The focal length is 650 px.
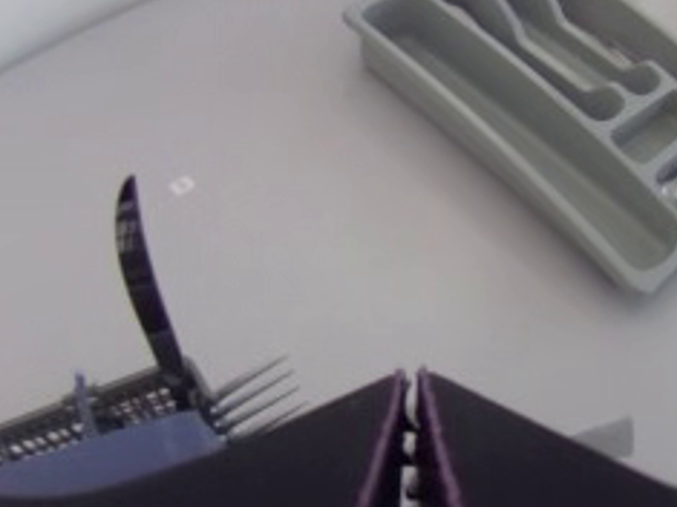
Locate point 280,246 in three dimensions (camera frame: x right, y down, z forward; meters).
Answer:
(-0.043, -0.005, 0.486)

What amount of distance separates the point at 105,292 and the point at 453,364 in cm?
25.5

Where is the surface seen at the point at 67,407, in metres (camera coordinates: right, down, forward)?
(-0.131, 0.074, 0.290)

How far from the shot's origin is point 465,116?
0.497 meters

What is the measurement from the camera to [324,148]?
543 millimetres

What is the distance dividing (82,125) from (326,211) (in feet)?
0.808

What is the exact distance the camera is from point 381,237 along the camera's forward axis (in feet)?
1.611

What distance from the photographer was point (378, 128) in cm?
55.7

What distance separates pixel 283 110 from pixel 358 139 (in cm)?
7.4

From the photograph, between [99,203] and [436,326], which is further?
[99,203]

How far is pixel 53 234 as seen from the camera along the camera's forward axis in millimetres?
488

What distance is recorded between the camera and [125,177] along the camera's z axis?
523mm

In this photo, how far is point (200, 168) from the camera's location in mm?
528

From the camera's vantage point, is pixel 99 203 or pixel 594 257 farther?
pixel 99 203

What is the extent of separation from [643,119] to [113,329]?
1.566ft

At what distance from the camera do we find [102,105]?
572 mm

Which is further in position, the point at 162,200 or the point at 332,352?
the point at 162,200
